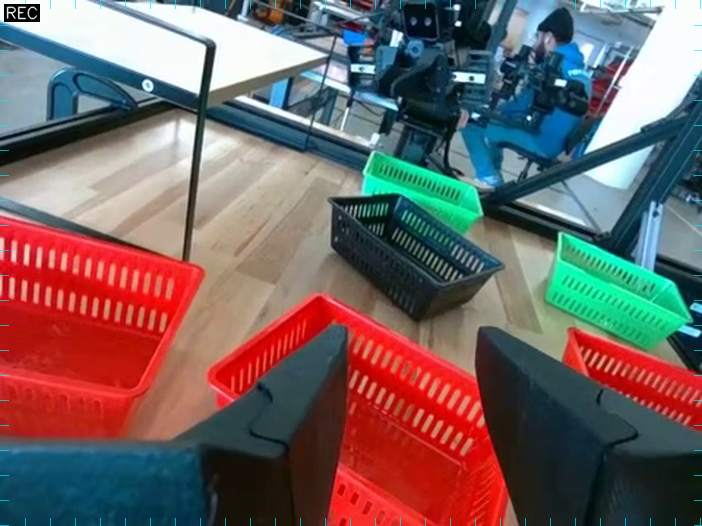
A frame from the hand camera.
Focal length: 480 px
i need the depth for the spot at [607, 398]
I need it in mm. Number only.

69

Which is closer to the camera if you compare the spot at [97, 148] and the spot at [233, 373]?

spot at [233, 373]

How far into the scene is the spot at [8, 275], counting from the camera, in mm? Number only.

300

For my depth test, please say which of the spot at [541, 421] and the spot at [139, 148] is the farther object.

spot at [139, 148]

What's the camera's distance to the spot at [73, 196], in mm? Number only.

443

